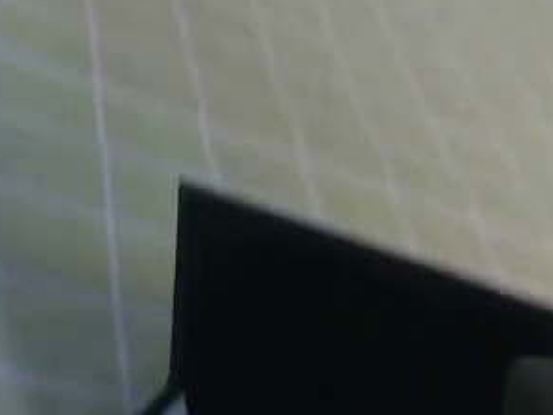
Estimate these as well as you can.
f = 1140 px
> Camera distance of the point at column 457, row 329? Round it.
13 inches, roughly.
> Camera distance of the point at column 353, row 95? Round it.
23 inches, roughly.
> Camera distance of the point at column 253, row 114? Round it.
20 inches, roughly.
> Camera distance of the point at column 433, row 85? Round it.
25 inches, roughly.
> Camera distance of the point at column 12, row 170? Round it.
15 inches, roughly.
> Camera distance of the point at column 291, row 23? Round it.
24 inches, roughly.
